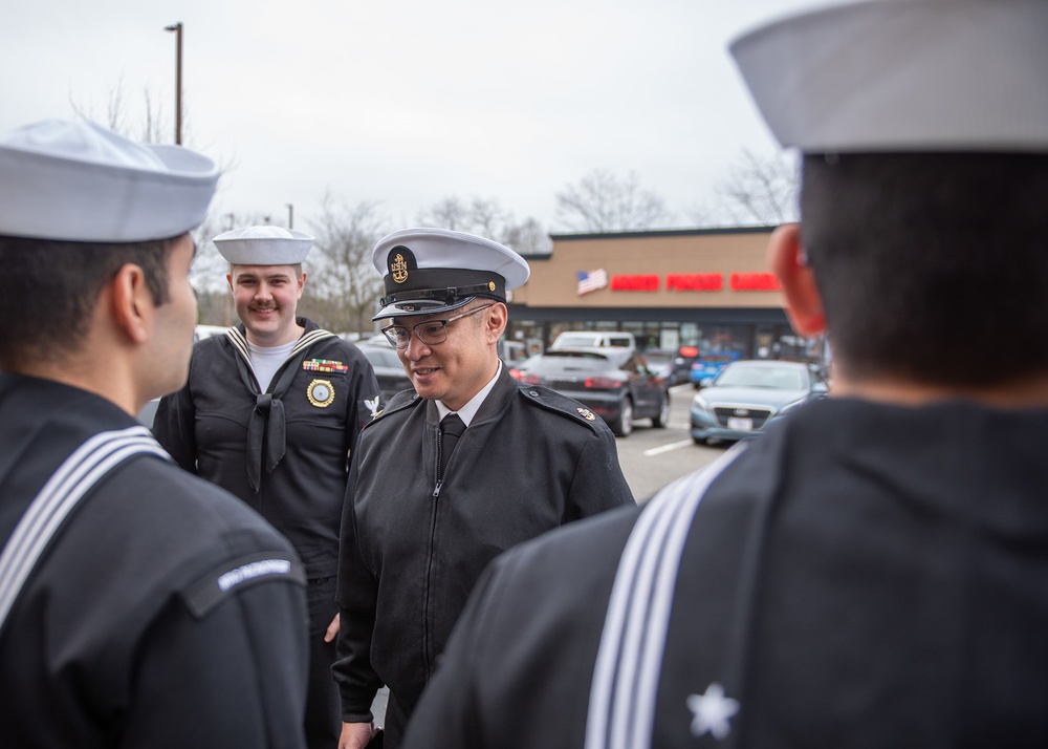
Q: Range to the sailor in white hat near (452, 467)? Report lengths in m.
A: 1.69 meters.
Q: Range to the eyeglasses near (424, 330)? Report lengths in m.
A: 1.83 meters.
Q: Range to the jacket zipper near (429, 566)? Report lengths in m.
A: 1.63 meters.
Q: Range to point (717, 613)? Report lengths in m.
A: 0.89 meters.
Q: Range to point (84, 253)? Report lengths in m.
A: 1.12 meters.
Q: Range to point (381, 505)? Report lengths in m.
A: 1.71 meters.
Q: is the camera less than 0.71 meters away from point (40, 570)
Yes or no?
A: No.
